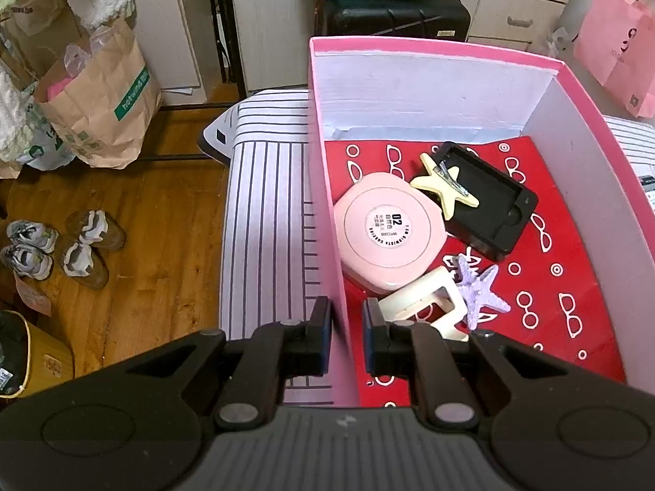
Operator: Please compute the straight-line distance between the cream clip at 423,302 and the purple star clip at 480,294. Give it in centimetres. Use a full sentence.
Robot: The purple star clip at 480,294 lies at a distance from the cream clip at 423,302 of about 4.5 centimetres.
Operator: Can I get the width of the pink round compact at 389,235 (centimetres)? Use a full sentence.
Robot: Width-wise, the pink round compact at 389,235 comes in at 7.2 centimetres.
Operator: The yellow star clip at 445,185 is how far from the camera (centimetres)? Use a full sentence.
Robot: Measured from the camera, the yellow star clip at 445,185 is 25.4 centimetres away.
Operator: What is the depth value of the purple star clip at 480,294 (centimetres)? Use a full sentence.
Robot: In this image, the depth of the purple star clip at 480,294 is roughly 23.0 centimetres.
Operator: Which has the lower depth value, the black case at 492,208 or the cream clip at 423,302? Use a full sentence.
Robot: Looking at the black case at 492,208 and the cream clip at 423,302, the camera sits closer to the cream clip.
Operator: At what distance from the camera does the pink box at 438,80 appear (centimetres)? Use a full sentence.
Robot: The estimated depth of the pink box at 438,80 from the camera is 25.7 centimetres.
